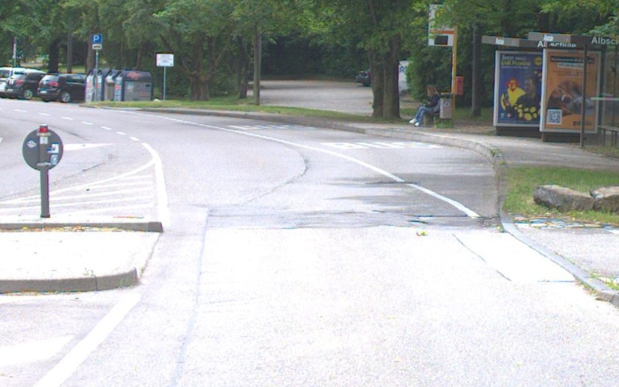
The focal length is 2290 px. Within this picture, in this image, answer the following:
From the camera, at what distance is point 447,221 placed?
2446 cm

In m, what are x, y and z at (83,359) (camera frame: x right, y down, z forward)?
(-1.22, 0.89, 12.50)

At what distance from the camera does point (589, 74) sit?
51.6 metres

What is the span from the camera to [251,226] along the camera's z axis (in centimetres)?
2358

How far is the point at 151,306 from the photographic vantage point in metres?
15.7

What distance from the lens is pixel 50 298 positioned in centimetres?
1609

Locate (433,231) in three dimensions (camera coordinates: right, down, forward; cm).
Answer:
(123, 38, 2278)

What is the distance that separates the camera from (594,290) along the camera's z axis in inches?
667

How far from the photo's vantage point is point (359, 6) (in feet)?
250

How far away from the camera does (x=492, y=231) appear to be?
22928 millimetres

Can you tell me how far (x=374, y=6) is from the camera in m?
73.5

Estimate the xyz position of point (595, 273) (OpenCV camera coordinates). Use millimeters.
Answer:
(2229, 621, 17757)

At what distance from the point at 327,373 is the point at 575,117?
40.0 meters
